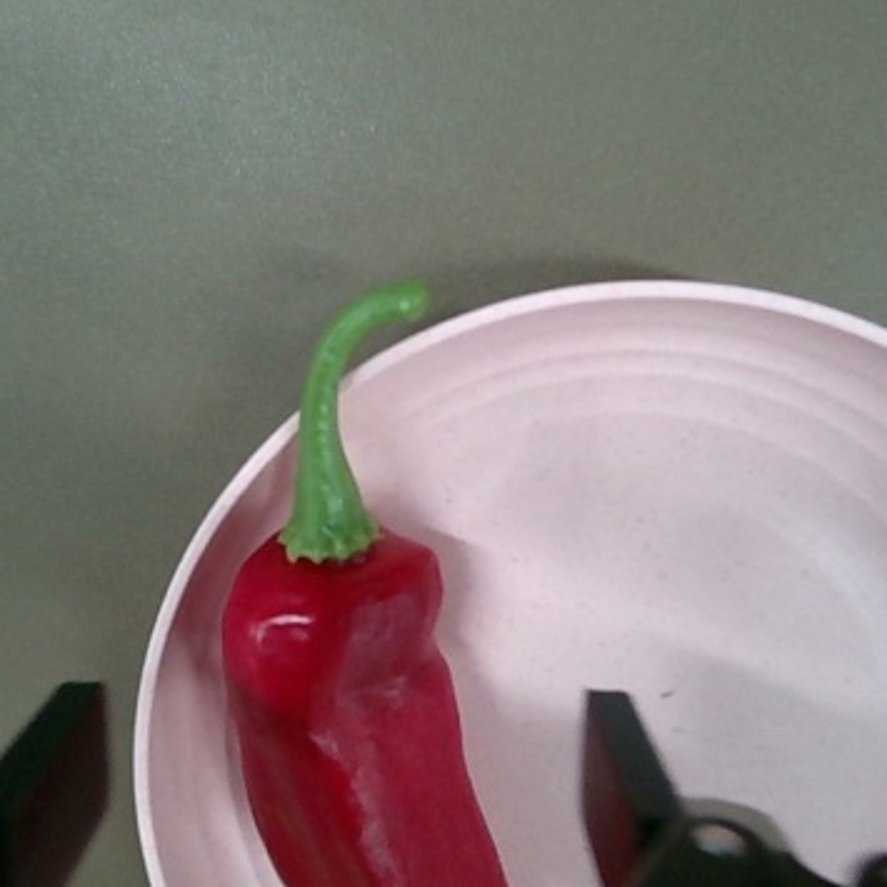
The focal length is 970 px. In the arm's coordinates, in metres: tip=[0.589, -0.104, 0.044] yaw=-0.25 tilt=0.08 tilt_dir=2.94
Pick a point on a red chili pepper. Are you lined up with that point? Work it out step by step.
Red chili pepper: at (348, 745)
Going straight down, the gripper lands at: (350, 740)
Offset right in the picture: about 0.000 m
Offset up in the picture: about -0.001 m
Picture right, in the arm's axes = (cos(yaw), sin(yaw)) = (cos(-0.25), sin(-0.25)) = (0.969, -0.247)
Picture up, in the arm's axes = (-sin(yaw), cos(yaw)) = (0.247, 0.969)
Move = offset right * picture right + offset up * picture up = 0.000 * (0.969, -0.247) + (-0.001) * (0.247, 0.969) = (0.000, -0.001) m
Goal = tip + move = (0.589, -0.104) + (0.000, -0.001) = (0.589, -0.105) m
Distance to move = sqrt(0.000^2 + (-0.001)^2) = 0.001 m
Lined up (within 0.02 m)? 0.001 < 0.02, so yes
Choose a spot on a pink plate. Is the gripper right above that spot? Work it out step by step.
Pink plate: at (848, 608)
Going straight down, the gripper lands at: (350, 740)
Offset right in the picture: about 0.099 m
Offset up in the picture: about 0.014 m
Picture right, in the arm's axes = (cos(yaw), sin(yaw)) = (cos(-0.25), sin(-0.25)) = (0.969, -0.247)
Picture up, in the arm's axes = (-sin(yaw), cos(yaw)) = (0.247, 0.969)
Move = offset right * picture right + offset up * picture up = 0.099 * (0.969, -0.247) + 0.014 * (0.247, 0.969) = (0.099, -0.011) m
Goal = tip + move = (0.589, -0.104) + (0.099, -0.011) = (0.688, -0.115) m
Distance to move = sqrt(0.099^2 + (-0.011)^2) = 0.100 m
Lined up (within 0.02 m)? 0.100 >= 0.02, so no
